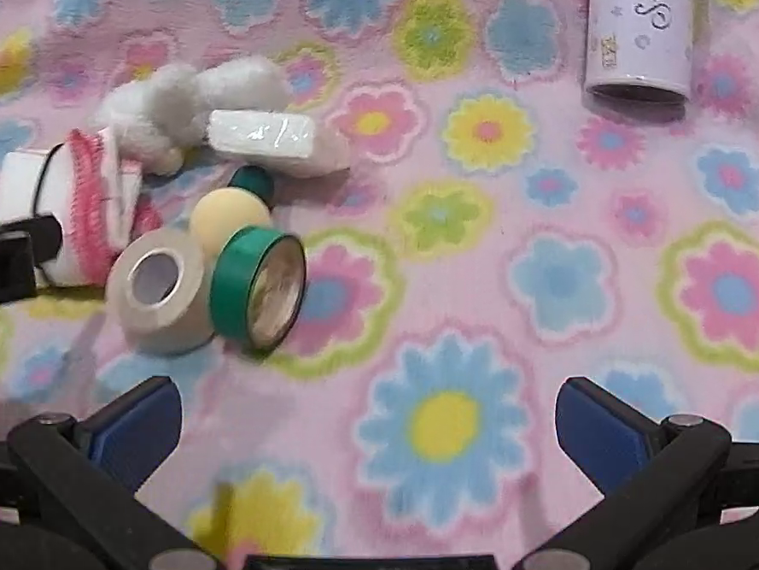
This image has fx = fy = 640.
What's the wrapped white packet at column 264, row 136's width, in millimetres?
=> 29
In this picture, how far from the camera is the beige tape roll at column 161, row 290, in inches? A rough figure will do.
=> 10
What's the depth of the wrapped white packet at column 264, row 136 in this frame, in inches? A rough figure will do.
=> 12
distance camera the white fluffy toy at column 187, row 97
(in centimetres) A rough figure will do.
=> 31
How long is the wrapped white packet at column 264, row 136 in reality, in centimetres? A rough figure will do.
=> 7
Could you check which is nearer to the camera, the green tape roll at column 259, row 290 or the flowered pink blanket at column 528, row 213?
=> green tape roll
